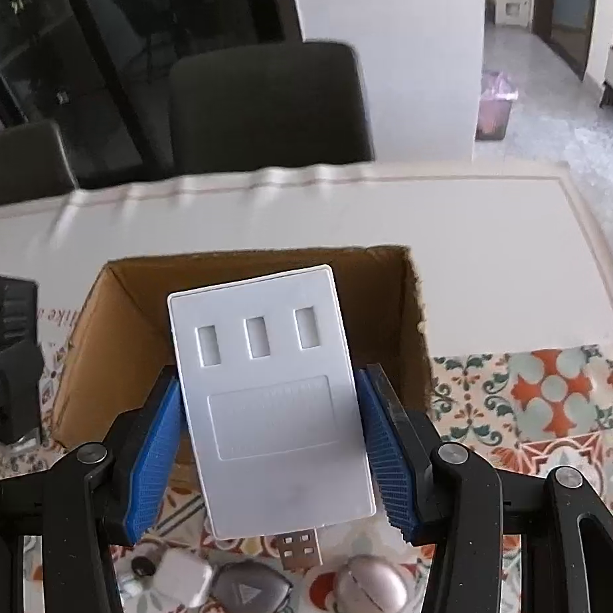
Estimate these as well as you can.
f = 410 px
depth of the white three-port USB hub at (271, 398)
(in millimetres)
Somewhere near 108 millimetres.

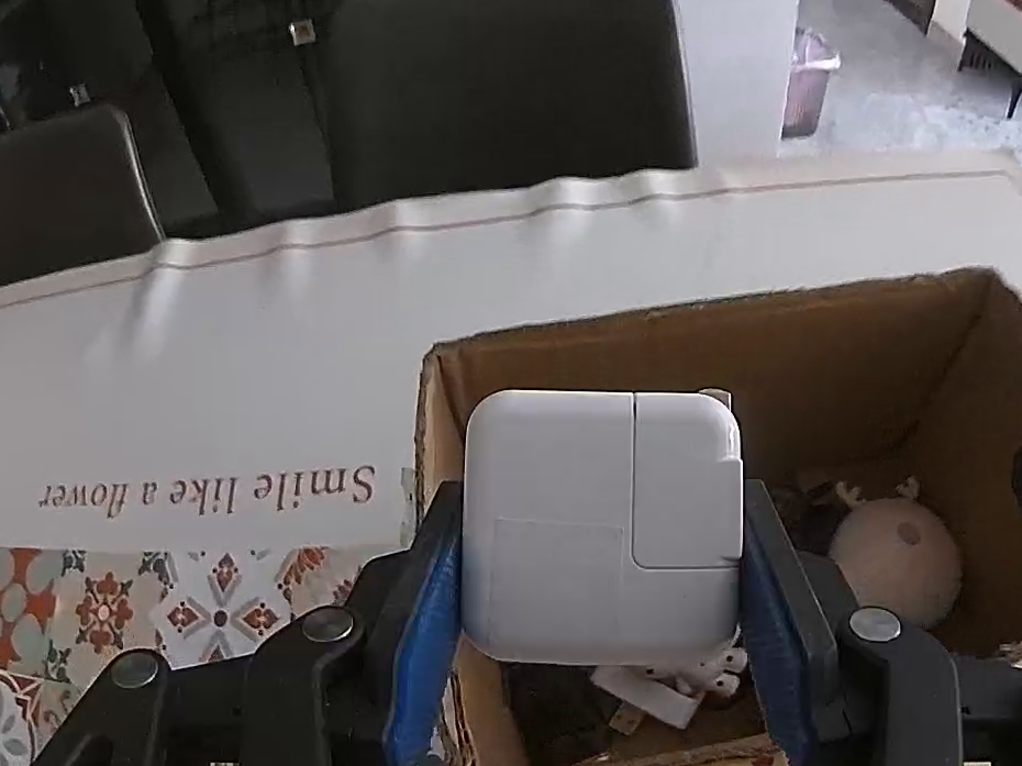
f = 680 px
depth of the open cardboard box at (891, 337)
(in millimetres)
Somewhere near 266 millimetres.

